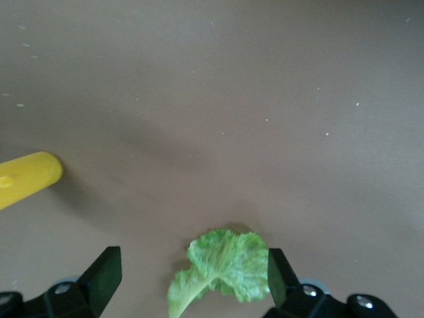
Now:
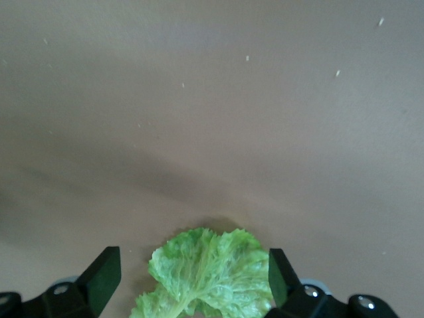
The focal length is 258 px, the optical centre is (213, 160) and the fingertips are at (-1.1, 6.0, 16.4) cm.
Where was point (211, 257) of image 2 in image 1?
[231, 250]
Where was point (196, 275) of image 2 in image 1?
[219, 262]
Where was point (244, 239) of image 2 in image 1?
[255, 240]
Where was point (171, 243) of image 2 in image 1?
[203, 238]
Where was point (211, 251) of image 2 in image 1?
[231, 246]
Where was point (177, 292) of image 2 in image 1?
[205, 271]
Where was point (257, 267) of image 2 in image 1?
[262, 260]
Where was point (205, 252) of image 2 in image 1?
[227, 246]
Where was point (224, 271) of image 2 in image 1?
[239, 261]
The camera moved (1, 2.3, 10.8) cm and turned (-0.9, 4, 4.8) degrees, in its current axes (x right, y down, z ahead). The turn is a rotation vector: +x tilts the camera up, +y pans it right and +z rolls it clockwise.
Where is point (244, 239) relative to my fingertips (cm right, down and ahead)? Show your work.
Match in image 1: (255, 240)
Lens distortion: small
With the camera's turn undone = (255, 240) rotated by (0.9, -4, -4.8) degrees = (243, 232)
Parallax in y = 232 - 239 = -7 px, too small to triangulate
Depth ~ 23.5 cm
Right of the camera = (x - centre x) * depth / focal length = (244 - 213) * 23.5 / 258 = 2.8 cm
Down from the camera = (y - centre y) * depth / focal length = (239 - 160) * 23.5 / 258 = 7.2 cm
Offset = (right, down, depth) - fingertips = (2.8, 7.2, 23.5) - (-1.1, 6.0, 16.4) = (3.9, 1.2, 7.1) cm
Between the fingers? no
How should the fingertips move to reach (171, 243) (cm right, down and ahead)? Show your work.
Match in image 1: (203, 238)
Lens distortion: small
With the camera's turn undone = (203, 238) rotated by (0.9, -4, -4.8) degrees = (191, 235)
Parallax in x = 191 - 171 = 20 px
Pixels from centre = 191 - 213 = -22 px
Depth = (focal length * move right - pixels from centre * move ahead) / parallax = (258 * 1 - (-22) * 10.8) / 20 = (258 - (-237.6)) / 20 = 495.6 / 20 = 24.8 cm
Right of the camera = (x - centre x) * depth / focal length = (171 - 213) * 24.8 / 258 = -4.0 cm
Down from the camera = (y - centre y) * depth / focal length = (243 - 160) * 24.8 / 258 = 8.0 cm
Offset = (right, down, depth) - fingertips = (-4.0, 8.0, 24.8) - (-1.1, 6.0, 16.4) = (-2.9, 2.0, 8.4) cm
Between the fingers? no
